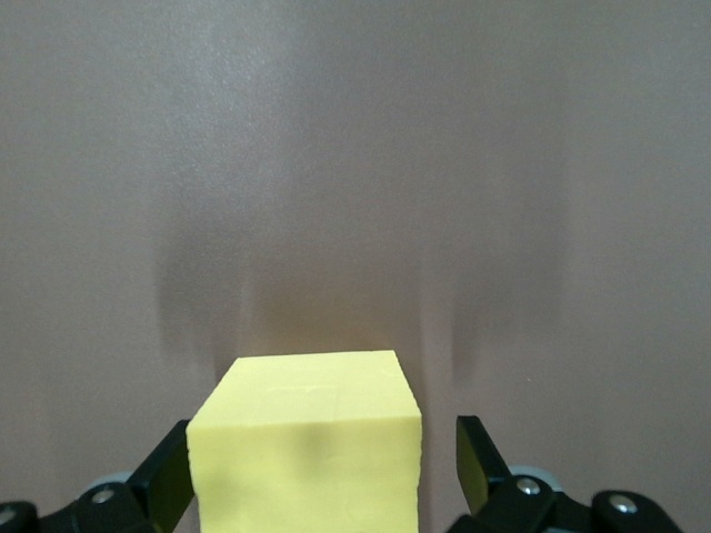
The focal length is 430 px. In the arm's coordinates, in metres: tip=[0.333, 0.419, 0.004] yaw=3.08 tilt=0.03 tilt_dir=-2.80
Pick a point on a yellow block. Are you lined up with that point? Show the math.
Yellow block: at (304, 441)
Going straight down, the gripper lands at: (329, 424)
Offset right in the image: about -0.004 m
Offset up in the image: about 0.020 m, ignoring height (the point only appears below the landing spot because of the viewpoint)
Image right, in the arm's axes = (cos(yaw), sin(yaw)) = (cos(3.08), sin(3.08)) = (-0.998, 0.062)
Image up, in the arm's axes = (-sin(yaw), cos(yaw)) = (-0.062, -0.998)
Move = offset right * image right + offset up * image up = -0.004 * (-0.998, 0.062) + 0.020 * (-0.062, -0.998) = (0.003, -0.020) m
Goal = tip + move = (0.333, 0.419) + (0.003, -0.020) = (0.336, 0.399) m
Distance to move = sqrt(0.003^2 + (-0.020)^2) = 0.02022 m
Lined up (within 0.02 m)? 0.02022 >= 0.02, so no
